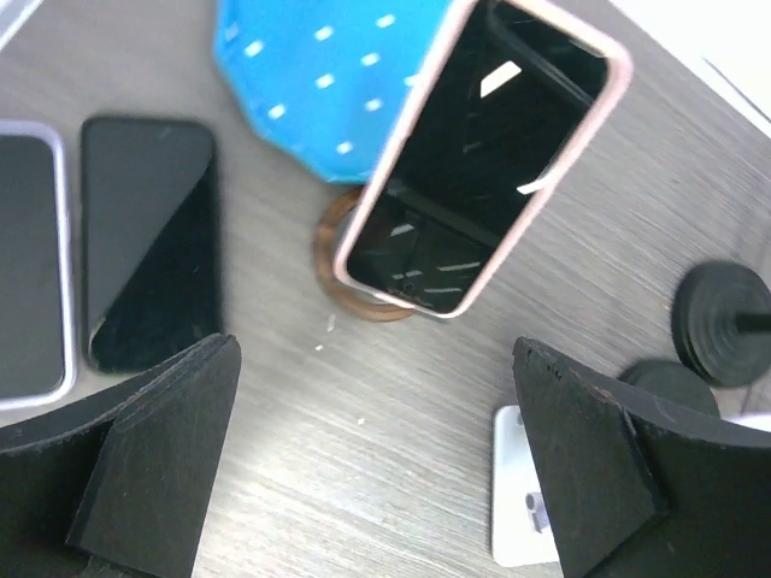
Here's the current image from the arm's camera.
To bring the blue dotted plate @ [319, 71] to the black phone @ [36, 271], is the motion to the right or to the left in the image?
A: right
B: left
B: left
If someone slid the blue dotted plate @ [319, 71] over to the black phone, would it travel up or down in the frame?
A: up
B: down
B: down
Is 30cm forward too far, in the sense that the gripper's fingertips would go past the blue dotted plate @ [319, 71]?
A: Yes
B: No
A: Yes
